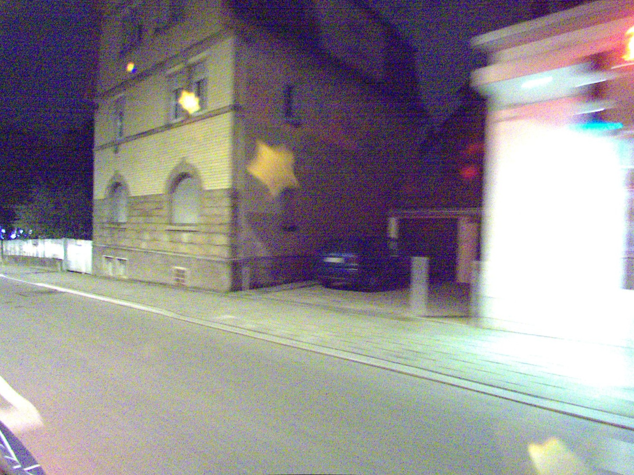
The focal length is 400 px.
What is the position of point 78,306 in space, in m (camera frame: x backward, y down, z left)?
(-8.41, 1.43, 5.10)

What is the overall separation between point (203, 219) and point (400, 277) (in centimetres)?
592

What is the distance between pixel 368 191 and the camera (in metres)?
14.6

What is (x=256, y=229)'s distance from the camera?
1065 centimetres

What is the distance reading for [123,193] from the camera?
14.7m

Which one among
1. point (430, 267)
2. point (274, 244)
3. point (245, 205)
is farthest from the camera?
point (430, 267)

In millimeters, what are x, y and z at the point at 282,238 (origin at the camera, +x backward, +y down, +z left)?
(-11424, 24, 1002)

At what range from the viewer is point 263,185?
10803mm

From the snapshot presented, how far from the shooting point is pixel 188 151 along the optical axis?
11325mm

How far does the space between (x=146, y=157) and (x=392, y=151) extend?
9.14 metres

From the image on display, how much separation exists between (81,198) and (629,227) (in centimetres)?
2478

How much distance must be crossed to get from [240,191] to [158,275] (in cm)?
428

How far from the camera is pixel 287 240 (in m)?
11.6

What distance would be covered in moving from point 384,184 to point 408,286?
19.4 ft

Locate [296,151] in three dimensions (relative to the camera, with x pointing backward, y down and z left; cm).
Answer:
(-1173, -250, 61)

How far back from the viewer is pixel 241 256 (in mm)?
10270

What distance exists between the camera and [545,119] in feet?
17.7

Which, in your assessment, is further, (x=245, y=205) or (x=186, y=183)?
(x=186, y=183)

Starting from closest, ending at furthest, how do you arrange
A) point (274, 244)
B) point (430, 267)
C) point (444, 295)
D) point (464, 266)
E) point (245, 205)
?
point (444, 295), point (245, 205), point (274, 244), point (464, 266), point (430, 267)

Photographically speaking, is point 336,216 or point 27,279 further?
point 27,279

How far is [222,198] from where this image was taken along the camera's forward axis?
10.2 meters

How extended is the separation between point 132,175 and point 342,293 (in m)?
8.91

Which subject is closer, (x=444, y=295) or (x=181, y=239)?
(x=444, y=295)
